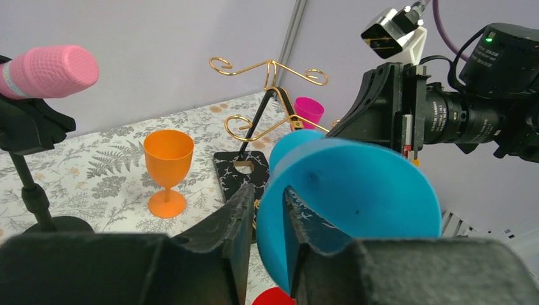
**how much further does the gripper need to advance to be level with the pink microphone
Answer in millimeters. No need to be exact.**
115 mm

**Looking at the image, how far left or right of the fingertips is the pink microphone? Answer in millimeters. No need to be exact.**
left 178 mm

